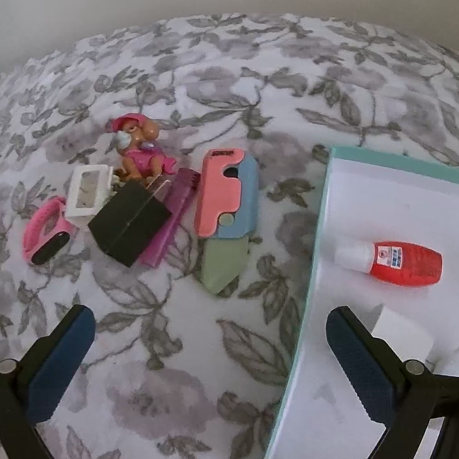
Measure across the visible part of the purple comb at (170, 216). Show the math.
Physical size ≈ 7.9 cm
Opposite edges: (149, 265), (191, 170)
Size in the image = √((191 − 149)² + (265 − 170)²) = 104 px
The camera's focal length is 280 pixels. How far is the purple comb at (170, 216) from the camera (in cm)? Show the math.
Distance from the camera = focal length × physical size / size in the image = 280 × 7.9 / 104 = 21.3 cm
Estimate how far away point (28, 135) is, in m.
0.328
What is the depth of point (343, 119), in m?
0.214
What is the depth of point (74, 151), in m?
0.278
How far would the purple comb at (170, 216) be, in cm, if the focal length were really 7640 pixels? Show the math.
Distance from the camera = focal length × physical size / size in the image = 7640 × 7.9 / 104 = 580.3 cm
